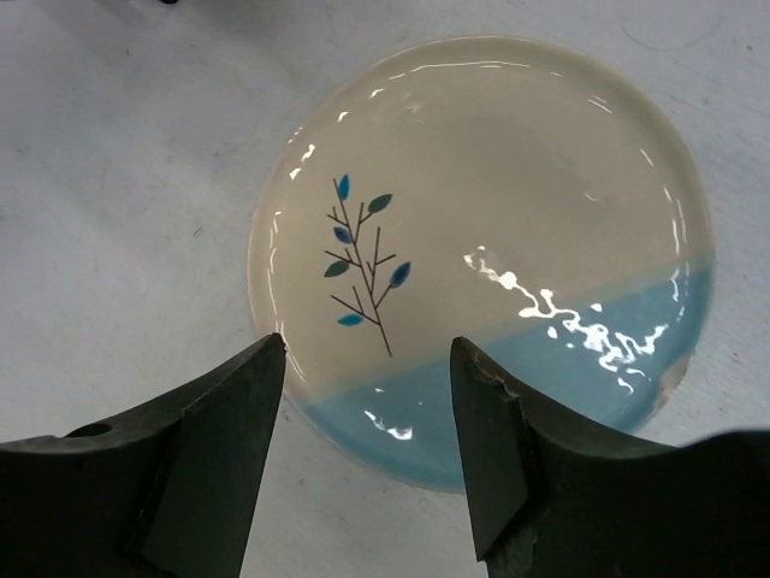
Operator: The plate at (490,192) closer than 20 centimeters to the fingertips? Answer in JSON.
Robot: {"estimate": true}
